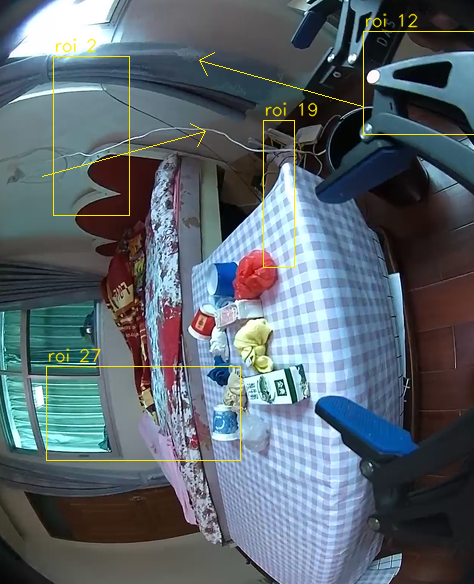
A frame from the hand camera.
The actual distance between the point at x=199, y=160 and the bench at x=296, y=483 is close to 133.8 cm.
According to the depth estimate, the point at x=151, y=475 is 156.8 cm from the camera.
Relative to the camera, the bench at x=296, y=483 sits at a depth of 30.8 cm.
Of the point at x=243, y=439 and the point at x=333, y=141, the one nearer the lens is the point at x=243, y=439.
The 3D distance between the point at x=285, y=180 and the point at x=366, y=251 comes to 21.2 cm.
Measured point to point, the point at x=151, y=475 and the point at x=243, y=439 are 206.3 cm apart.
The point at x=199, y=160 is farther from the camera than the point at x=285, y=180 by 71.6 cm.
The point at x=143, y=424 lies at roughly 158.9 cm from the camera.
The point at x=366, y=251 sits 40.4 cm from the camera.
